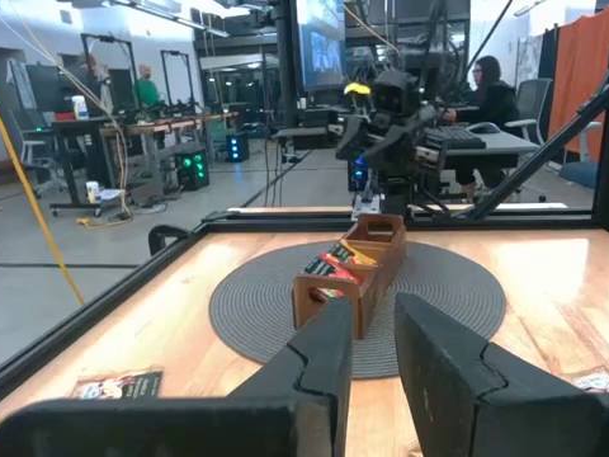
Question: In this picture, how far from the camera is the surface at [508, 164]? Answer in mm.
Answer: 1177 mm

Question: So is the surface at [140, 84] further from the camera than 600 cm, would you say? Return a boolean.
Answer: false

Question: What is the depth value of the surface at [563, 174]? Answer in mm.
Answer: 2618 mm

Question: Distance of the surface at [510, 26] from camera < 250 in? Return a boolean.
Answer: true

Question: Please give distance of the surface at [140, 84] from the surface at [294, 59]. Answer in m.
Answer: 3.920 m

